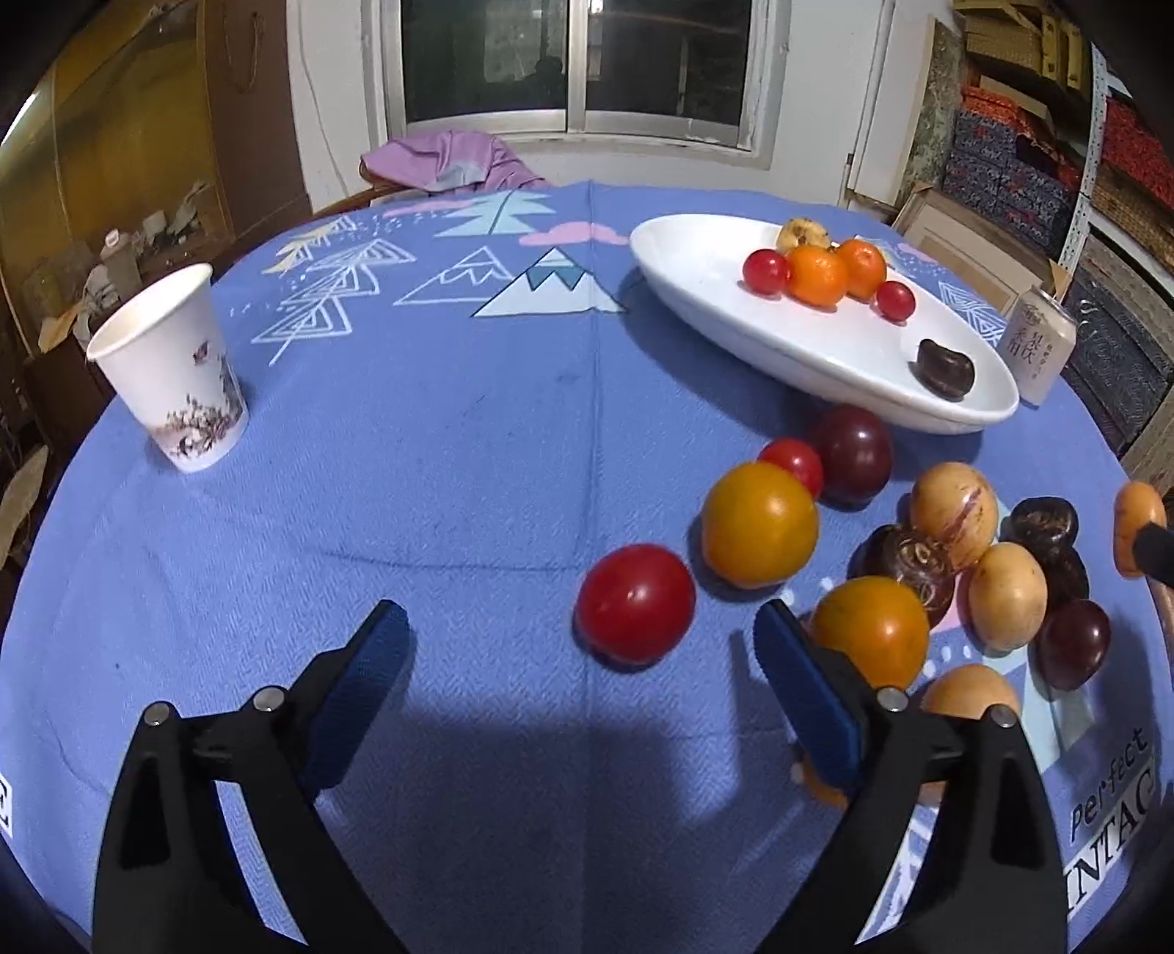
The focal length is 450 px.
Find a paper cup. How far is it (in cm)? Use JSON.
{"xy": [210, 415], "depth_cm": 15.5}
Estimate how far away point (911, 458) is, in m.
0.179
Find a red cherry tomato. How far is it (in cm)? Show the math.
Pixel: (637, 597)
Edges: (607, 656), (666, 549)
Size in pixels = sqrt((666 - 607)^2 + (656 - 549)^2) = 122 px
Actual size ≈ 3.1 cm
Distance = focal length * actual size / size in pixels = 450 * 3.1 / 122 = 11.4 cm
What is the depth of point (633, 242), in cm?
21.7
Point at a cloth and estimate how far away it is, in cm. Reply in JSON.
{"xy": [478, 405], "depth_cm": 19.1}
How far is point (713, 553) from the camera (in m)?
0.123
